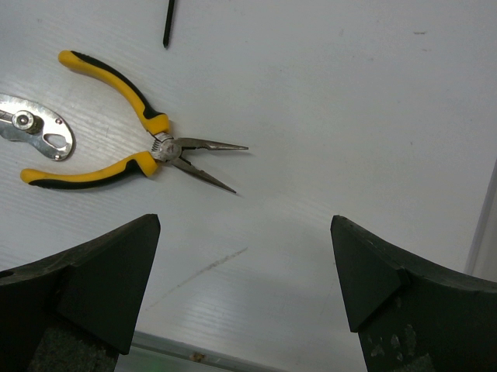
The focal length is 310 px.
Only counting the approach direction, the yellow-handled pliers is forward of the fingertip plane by 3.3 inches.
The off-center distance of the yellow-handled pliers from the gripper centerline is 2.3 inches to the left.
